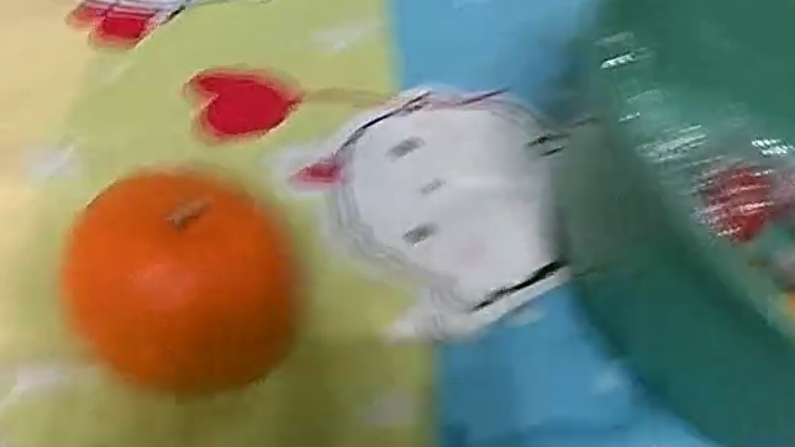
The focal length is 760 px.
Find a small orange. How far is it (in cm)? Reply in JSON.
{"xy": [180, 280], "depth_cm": 17.9}
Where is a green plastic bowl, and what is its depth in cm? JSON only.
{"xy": [688, 41], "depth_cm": 27.6}
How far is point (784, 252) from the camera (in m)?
0.248
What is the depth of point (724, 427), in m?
0.195
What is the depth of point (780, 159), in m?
0.290
